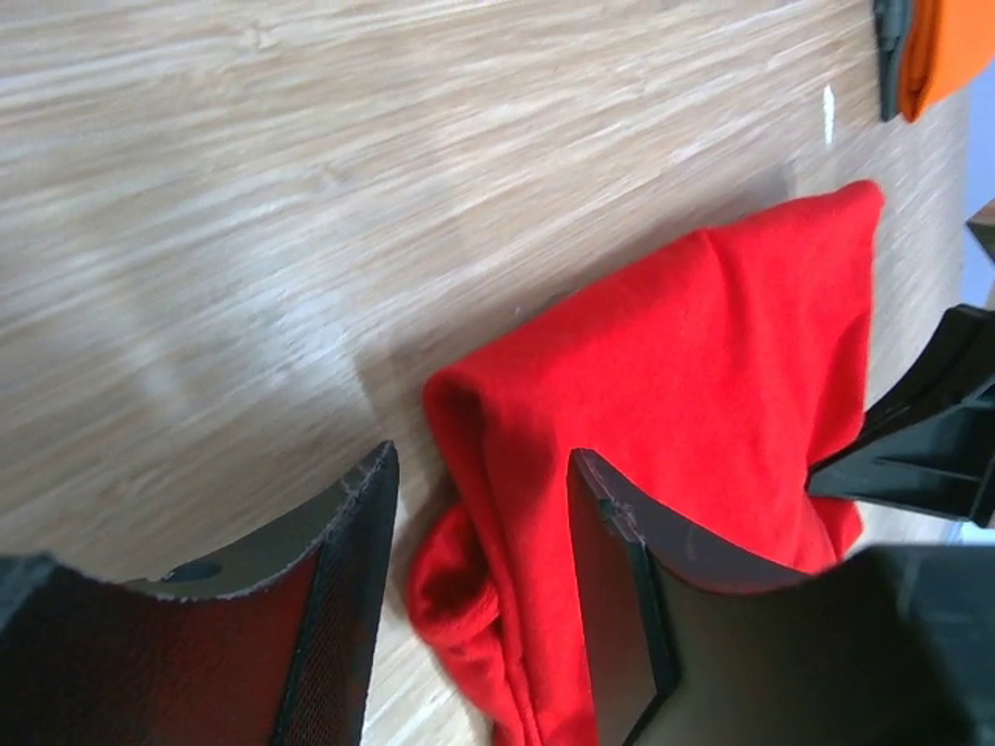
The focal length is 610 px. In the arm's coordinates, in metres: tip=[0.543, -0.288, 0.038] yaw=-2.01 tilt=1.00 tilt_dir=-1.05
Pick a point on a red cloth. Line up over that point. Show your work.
Red cloth: pixel (709, 366)
Where the gripper would land: (477, 448)
Error right in the picture ≈ 0.101 m
Error up in the picture ≈ 0.015 m
Picture right, in the arm's axes = (cos(yaw), sin(yaw)) = (cos(-2.01), sin(-2.01)) = (-0.425, -0.905)
Picture up, in the arm's axes = (-sin(yaw), cos(yaw)) = (0.905, -0.425)
Move = error right × picture right + error up × picture up = 0.101 × (-0.425, -0.905) + 0.015 × (0.905, -0.425) = (-0.029, -0.098) m
Goal = tip + move = (0.543, -0.288) + (-0.029, -0.098) = (0.514, -0.386) m
Length of the move = √((-0.029)² + (-0.098)²) = 0.102 m
Lined up already (within 0.02 m)? 0.102 ≥ 0.02, so no
